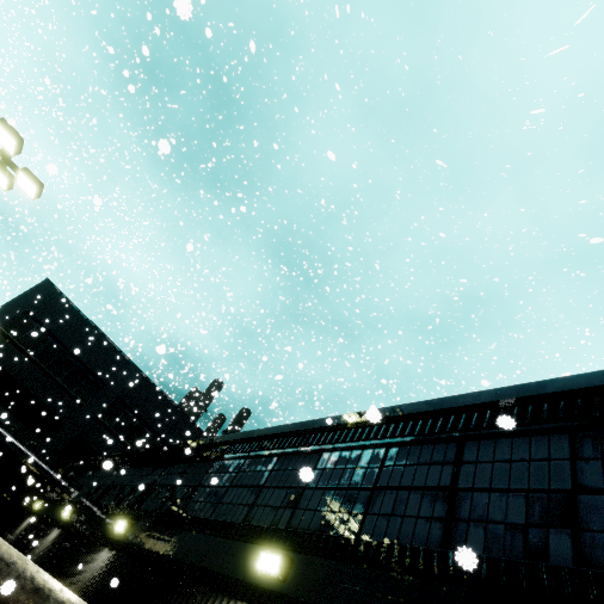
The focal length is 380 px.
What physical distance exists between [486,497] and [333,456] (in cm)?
278

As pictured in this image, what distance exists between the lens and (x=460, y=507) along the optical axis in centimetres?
424

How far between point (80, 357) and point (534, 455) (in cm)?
2795

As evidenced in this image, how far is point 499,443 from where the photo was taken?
455 cm

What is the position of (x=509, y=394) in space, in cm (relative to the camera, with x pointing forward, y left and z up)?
(466, -252, -113)

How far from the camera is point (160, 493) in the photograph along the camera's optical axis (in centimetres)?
1009

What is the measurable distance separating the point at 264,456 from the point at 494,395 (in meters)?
4.98

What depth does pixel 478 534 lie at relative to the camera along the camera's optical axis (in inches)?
153

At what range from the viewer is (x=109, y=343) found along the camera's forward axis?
2733 cm

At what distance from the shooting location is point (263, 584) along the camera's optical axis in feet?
16.6

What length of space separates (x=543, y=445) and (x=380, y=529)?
7.02 ft

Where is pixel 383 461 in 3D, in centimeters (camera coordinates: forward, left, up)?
(559, -119, -233)

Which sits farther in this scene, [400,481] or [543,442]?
[400,481]

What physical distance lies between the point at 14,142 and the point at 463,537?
12485 millimetres

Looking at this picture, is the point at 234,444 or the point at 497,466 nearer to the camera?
the point at 497,466

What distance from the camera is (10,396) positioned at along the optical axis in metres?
22.7

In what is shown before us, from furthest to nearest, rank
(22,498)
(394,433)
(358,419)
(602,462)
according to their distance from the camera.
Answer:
(22,498), (358,419), (394,433), (602,462)

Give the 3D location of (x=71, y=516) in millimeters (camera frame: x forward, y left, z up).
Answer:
(13250, 7986, -7424)

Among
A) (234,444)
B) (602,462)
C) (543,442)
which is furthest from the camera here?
(234,444)

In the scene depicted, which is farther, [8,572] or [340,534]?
[8,572]

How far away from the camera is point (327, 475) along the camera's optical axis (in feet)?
20.2

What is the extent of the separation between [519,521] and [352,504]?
2.24m

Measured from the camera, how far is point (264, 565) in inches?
198
